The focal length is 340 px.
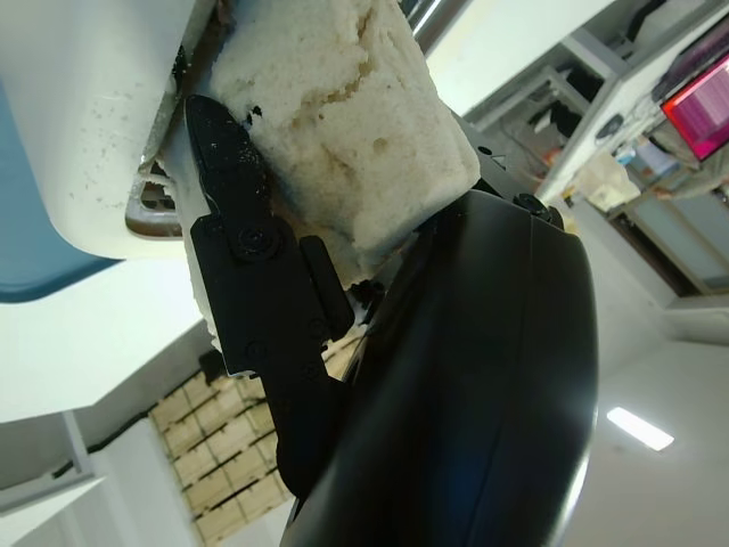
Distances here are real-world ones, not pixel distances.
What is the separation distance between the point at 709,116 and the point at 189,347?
3344 millimetres

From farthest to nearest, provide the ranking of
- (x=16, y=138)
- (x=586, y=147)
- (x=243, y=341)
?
(x=586, y=147) → (x=16, y=138) → (x=243, y=341)

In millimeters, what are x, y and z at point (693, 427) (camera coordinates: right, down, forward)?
(2887, 1359, 2785)

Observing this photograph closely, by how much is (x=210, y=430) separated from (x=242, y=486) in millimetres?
578

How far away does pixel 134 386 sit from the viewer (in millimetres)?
3033

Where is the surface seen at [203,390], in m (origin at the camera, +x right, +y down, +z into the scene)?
(-1.433, 1.191, 3.299)

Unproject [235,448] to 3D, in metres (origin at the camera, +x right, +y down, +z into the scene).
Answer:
(-1.064, 1.658, 3.118)

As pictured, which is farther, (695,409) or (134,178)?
(695,409)

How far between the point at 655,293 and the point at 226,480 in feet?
17.75

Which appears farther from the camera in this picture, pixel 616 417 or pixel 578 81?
pixel 616 417

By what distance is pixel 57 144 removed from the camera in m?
0.11

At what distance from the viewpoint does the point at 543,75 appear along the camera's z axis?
204.2cm

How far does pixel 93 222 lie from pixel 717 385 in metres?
4.58

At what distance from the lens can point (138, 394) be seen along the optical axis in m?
3.22

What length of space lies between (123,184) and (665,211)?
197.98 inches

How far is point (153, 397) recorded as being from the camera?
3.40 meters

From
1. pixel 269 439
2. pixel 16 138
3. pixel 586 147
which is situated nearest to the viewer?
pixel 16 138

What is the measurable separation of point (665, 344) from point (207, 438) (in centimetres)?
538.3

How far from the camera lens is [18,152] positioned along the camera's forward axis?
0.752ft

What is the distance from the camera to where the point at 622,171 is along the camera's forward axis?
1309mm

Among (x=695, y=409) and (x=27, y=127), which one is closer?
(x=27, y=127)

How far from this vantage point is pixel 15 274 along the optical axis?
311 millimetres

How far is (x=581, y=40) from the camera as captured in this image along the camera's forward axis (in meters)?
0.87
